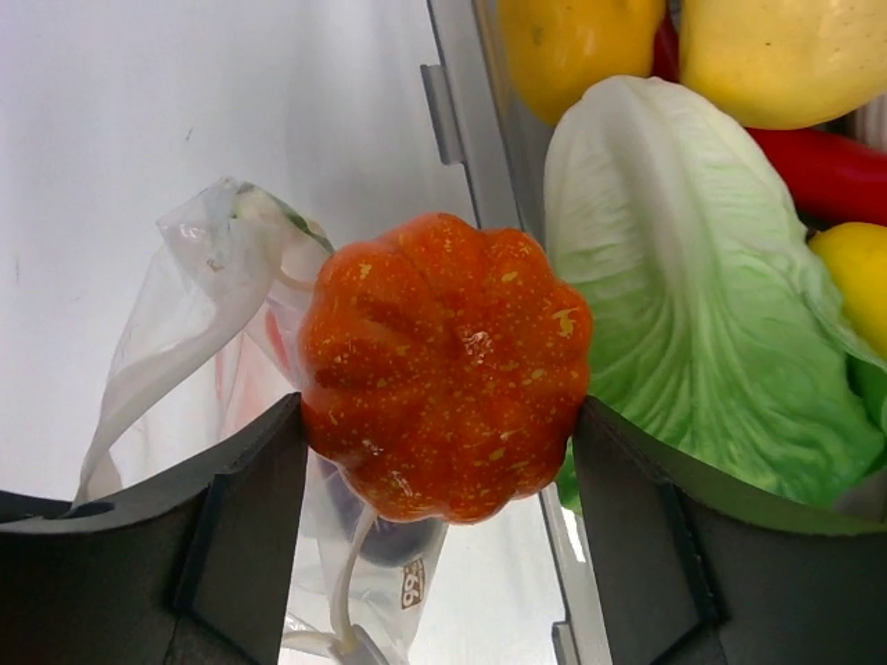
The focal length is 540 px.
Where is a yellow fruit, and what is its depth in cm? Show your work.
Position in the image: (564, 45)
Edge pixels: (507, 62), (652, 62)
Size in the image = 652 - 507 = 145 px
True size ≈ 5.6 cm
Depth = focal length × true size / size in the image = 540 × 5.6 / 145 = 20.9 cm
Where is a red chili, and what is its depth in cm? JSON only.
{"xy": [836, 176], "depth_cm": 19.9}
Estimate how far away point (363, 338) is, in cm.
11.8
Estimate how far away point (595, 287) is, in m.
0.187
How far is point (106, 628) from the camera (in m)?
0.061
